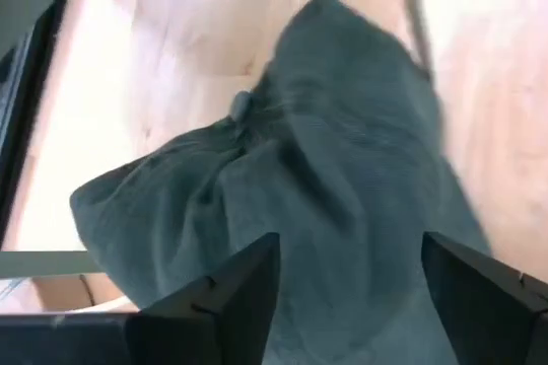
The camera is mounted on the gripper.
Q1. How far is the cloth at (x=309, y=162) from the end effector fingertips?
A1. 5.8 cm.

